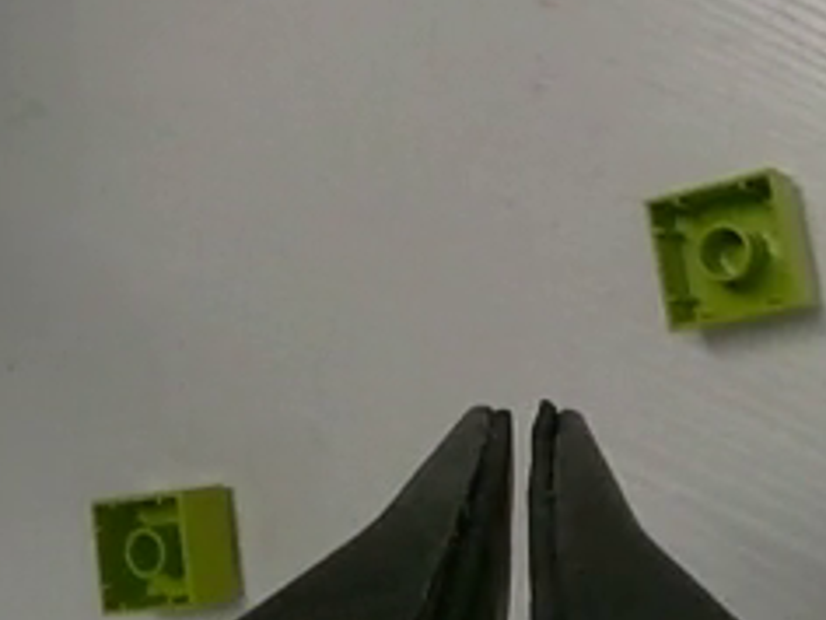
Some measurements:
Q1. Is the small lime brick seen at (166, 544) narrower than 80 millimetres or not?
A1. Yes.

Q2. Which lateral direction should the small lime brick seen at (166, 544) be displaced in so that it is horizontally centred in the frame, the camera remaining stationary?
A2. Right.

